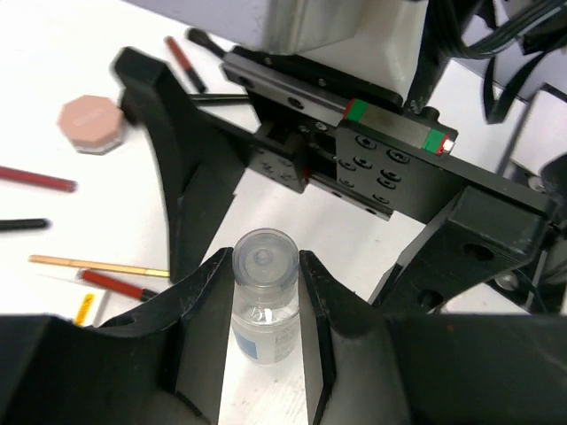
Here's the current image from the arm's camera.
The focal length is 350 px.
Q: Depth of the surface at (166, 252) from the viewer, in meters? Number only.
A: 0.363
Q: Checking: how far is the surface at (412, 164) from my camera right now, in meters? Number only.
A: 0.098
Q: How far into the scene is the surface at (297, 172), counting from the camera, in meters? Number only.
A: 0.162
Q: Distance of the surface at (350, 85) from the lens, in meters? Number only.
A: 0.101
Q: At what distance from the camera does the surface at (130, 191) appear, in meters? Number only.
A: 0.384
